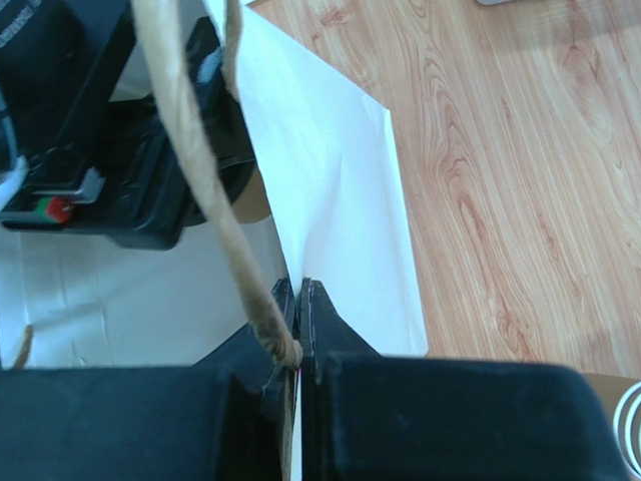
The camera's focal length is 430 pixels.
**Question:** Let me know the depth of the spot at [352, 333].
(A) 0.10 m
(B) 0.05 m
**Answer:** A

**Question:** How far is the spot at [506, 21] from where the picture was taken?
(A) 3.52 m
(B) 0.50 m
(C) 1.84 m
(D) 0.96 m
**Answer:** B

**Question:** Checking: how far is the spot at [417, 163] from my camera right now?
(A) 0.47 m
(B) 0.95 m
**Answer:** A

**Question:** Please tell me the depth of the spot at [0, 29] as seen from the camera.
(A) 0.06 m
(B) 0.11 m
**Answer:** B

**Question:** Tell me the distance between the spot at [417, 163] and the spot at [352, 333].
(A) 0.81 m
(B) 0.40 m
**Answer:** B

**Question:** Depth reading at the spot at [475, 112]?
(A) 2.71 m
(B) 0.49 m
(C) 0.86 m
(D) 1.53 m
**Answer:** B

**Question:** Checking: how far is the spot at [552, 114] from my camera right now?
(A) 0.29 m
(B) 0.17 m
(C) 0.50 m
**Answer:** C

